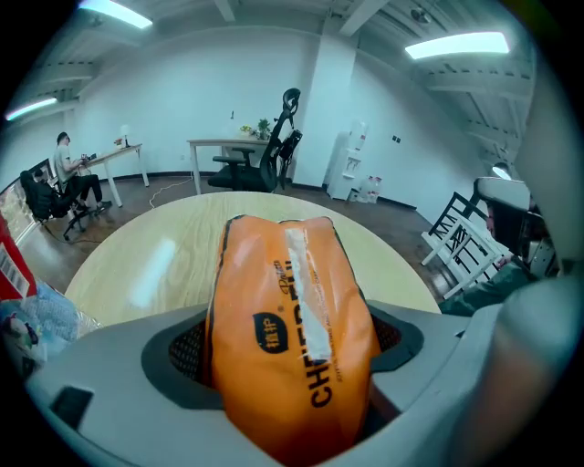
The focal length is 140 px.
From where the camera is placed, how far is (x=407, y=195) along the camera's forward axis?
8.061 ft

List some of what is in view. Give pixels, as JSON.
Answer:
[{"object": "bag", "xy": [293, 328]}]

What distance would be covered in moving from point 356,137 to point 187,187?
2589 millimetres

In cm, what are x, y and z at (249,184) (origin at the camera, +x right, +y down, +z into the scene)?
(-32.6, -40.0, 107.7)

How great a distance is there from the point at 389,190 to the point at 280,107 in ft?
8.211

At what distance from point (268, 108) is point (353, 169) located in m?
1.565

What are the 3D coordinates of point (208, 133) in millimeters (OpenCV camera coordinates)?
(-1311, -1624, 1770)

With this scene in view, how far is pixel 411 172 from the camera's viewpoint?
84.28 inches

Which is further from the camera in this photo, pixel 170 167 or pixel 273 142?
pixel 170 167

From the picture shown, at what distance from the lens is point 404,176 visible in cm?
220.4

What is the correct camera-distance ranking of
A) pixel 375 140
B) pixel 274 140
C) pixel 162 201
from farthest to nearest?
pixel 375 140, pixel 162 201, pixel 274 140

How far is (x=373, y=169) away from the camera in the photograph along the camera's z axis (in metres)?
2.148

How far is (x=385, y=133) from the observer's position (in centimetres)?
174.0

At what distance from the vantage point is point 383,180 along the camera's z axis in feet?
7.449

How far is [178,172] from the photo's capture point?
2.073 m

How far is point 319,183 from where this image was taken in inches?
91.94

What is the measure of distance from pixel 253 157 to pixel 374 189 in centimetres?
211.2

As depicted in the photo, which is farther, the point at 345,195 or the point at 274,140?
the point at 345,195
